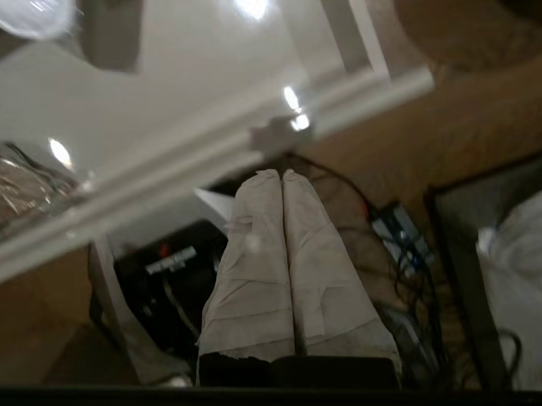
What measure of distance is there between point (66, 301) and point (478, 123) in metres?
1.33

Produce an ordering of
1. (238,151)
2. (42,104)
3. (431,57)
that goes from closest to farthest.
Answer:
(238,151) → (42,104) → (431,57)

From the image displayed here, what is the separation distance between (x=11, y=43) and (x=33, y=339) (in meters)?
1.09

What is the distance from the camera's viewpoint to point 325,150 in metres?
0.98

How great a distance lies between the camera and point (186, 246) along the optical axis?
2.658ft

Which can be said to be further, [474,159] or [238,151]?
[474,159]

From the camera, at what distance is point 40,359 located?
1.23 metres

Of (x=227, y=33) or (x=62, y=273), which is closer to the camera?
(x=227, y=33)

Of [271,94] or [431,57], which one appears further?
[431,57]

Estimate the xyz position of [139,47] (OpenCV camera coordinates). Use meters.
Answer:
(-0.193, -0.229, 0.520)

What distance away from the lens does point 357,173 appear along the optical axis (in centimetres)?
99.9

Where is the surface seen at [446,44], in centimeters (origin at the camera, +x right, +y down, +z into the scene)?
(42.5, -38.6, 90.7)

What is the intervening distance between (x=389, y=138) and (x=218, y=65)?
582mm

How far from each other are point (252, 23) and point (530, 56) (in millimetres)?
776

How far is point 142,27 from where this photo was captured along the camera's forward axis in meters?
0.51

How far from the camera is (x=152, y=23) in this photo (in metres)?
0.51

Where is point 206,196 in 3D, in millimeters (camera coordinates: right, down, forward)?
(-137, -14, 764)

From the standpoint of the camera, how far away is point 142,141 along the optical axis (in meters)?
0.58

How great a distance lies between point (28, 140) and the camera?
56.6 cm

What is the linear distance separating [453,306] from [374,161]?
19.47 inches

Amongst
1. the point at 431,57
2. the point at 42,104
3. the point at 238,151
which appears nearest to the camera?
the point at 238,151

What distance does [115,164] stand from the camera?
59.3 centimetres

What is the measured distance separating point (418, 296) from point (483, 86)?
0.60m
